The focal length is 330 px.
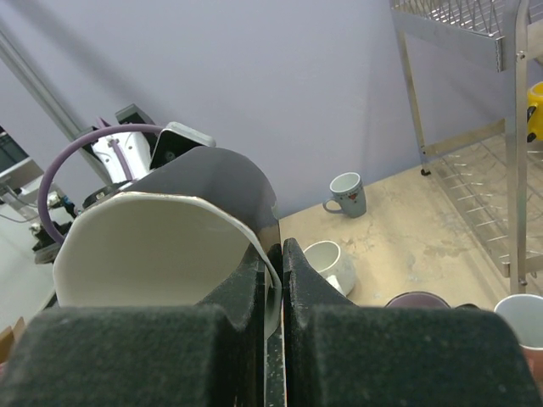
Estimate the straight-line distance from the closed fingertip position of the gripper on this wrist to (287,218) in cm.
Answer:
73.6

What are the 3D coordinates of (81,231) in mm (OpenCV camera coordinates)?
(-69, 8, 115)

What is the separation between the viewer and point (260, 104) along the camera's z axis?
767 mm

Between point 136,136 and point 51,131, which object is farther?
point 51,131

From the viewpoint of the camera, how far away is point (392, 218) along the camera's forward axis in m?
0.710

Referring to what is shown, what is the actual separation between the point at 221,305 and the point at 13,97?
3.046 ft

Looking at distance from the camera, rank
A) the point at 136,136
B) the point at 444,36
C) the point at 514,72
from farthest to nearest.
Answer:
the point at 136,136
the point at 444,36
the point at 514,72

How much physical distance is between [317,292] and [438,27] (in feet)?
1.388

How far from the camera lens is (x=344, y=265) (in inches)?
22.34

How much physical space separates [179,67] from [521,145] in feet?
2.135

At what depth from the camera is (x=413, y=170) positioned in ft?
2.663

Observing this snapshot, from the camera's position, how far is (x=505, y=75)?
286 mm

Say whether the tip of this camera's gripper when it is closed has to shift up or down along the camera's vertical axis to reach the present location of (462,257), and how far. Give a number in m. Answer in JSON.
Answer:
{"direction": "down", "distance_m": 0.068}

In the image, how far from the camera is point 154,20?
66.9 centimetres

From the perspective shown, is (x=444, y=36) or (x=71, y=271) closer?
(x=71, y=271)

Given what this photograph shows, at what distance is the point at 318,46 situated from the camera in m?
0.701

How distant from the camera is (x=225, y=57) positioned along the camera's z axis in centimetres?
70.9

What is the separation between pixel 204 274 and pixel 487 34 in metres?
0.317

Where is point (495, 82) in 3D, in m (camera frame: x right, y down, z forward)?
(0.495, -0.284, 0.745)

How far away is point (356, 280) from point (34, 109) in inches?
31.89

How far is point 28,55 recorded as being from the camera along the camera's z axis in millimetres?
700

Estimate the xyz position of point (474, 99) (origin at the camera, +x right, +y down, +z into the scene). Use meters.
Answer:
(0.458, -0.252, 0.764)

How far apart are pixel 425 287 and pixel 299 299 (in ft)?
1.764

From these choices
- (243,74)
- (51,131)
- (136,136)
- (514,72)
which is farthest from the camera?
(51,131)

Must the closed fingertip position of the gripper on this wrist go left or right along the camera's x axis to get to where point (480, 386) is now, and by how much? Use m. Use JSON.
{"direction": "right", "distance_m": 0.020}

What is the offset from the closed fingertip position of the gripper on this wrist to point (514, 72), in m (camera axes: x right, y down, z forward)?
(0.198, -0.128, 0.122)

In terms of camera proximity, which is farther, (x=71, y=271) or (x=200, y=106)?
(x=200, y=106)
